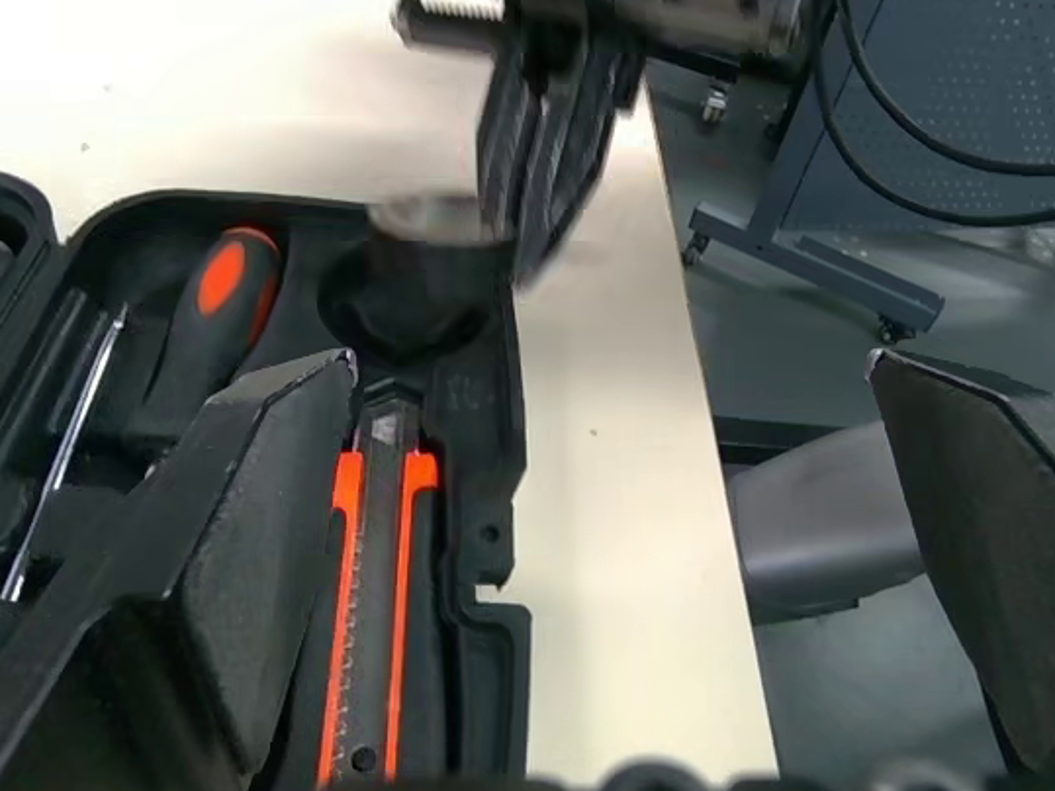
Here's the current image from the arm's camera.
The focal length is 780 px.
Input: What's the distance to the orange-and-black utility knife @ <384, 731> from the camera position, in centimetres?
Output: approximately 16.8 cm
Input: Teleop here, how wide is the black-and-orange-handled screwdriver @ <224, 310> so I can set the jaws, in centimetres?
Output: approximately 2.3 cm
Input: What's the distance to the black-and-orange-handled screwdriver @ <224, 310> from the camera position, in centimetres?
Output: approximately 23.3 cm
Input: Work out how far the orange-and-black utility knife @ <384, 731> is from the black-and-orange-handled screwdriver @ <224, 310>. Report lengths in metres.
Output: approximately 0.129 m
